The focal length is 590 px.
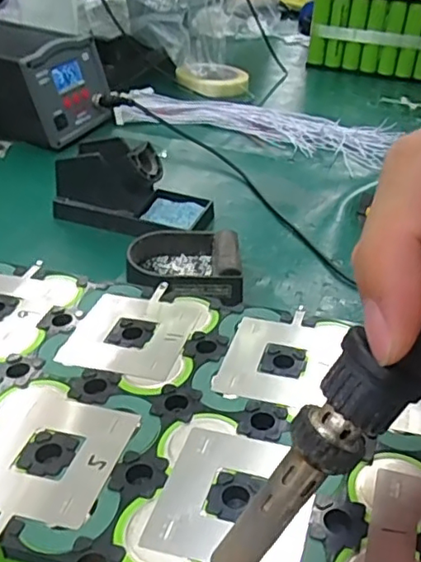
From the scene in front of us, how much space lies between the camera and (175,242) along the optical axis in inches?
22.38

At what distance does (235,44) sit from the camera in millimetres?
1271

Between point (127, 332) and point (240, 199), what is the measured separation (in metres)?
0.43

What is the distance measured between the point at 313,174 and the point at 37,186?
0.33m

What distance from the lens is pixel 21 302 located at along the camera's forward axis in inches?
11.30

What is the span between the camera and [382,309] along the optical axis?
11.9 cm

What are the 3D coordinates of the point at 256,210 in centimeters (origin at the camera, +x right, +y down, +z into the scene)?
(5.2, -7.7, 65.7)

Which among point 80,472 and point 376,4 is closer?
point 80,472

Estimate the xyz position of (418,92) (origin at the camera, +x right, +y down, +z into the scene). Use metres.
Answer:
(0.371, -0.334, 1.029)

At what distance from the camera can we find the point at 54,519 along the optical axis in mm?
190

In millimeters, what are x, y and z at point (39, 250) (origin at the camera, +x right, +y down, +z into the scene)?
(-164, -29, 596)

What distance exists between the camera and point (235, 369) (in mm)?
243

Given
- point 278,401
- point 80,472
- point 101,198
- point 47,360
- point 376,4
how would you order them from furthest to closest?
point 376,4 > point 101,198 > point 47,360 > point 278,401 > point 80,472

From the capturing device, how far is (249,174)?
723mm

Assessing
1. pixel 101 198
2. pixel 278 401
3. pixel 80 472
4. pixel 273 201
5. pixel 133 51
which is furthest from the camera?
pixel 133 51

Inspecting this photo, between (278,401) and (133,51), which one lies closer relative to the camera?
(278,401)

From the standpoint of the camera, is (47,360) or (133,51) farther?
(133,51)

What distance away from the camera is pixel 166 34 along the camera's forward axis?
3.006 ft

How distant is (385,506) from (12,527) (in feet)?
0.39

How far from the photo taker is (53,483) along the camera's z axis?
202mm

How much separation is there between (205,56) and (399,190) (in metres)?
0.93

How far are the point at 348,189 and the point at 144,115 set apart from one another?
0.30m

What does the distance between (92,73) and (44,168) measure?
161 mm
